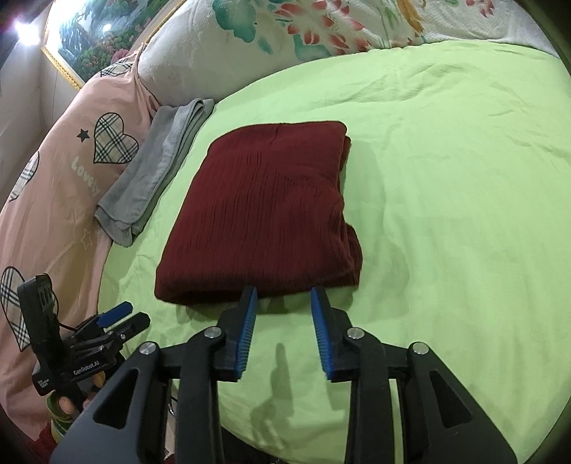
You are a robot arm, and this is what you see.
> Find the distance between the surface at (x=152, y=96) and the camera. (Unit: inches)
22.8 inches
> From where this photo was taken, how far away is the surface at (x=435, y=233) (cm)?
15.7 centimetres
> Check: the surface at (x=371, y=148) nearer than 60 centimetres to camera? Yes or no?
yes
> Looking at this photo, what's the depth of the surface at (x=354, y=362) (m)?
0.065 metres
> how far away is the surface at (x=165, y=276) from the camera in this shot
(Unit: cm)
20.0 centimetres
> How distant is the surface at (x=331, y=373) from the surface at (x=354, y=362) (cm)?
0.9 centimetres
